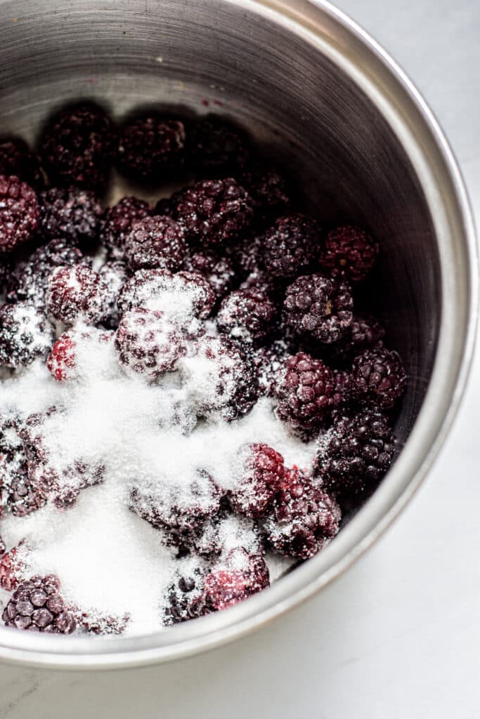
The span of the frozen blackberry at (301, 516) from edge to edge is 2 cm.
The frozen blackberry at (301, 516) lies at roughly 28 cm from the camera.
